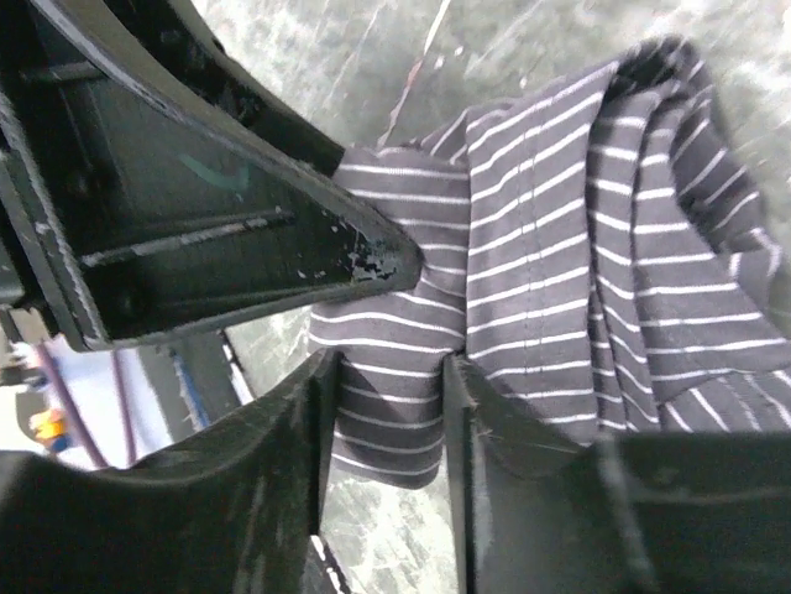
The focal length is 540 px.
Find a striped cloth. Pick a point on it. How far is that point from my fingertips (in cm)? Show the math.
Where the fingertips would meet: at (393, 362), depth ≈ 14.9 cm
Striped cloth: at (571, 249), depth ≈ 11.2 cm
Ahead = object depth − fingertip depth = 11.2 − 14.9 = -3.7 cm
Right of the fingertips ≈ 3.9 cm
Down from the fingertips ≈ -2.8 cm
Distance = √(ahead² + right² + down²) = √((-3.7)² + 3.9² + (-2.8)²) = 6.1 cm
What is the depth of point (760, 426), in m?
0.100
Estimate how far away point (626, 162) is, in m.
0.106
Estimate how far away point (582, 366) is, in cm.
11.4
